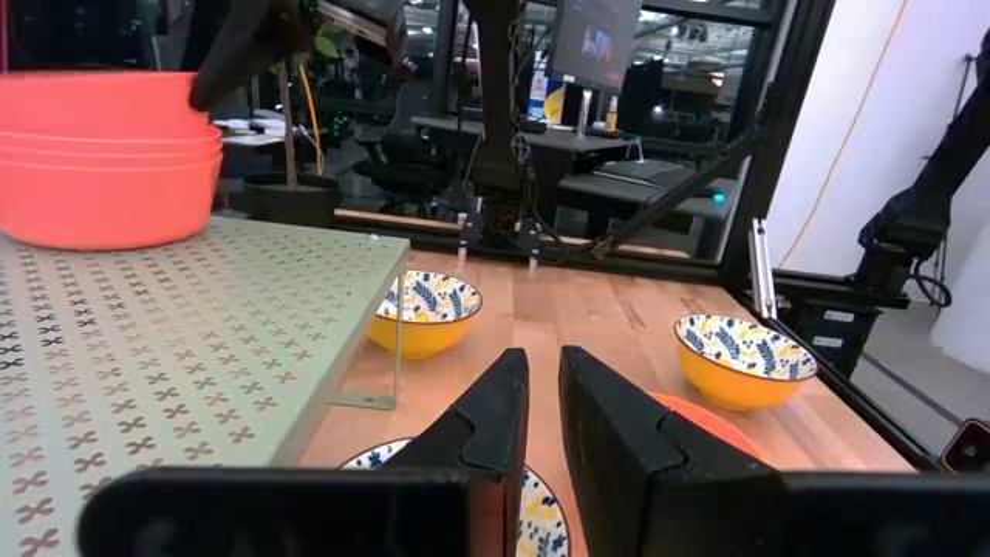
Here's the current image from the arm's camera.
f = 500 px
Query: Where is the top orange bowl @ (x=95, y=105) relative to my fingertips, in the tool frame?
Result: left by 21.0 centimeters; up by 5.4 centimeters; forward by 16.2 centimeters
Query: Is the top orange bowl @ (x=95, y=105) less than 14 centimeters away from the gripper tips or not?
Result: no
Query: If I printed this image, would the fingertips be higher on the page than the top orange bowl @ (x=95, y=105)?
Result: no
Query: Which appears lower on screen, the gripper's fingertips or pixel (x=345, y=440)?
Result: pixel (x=345, y=440)
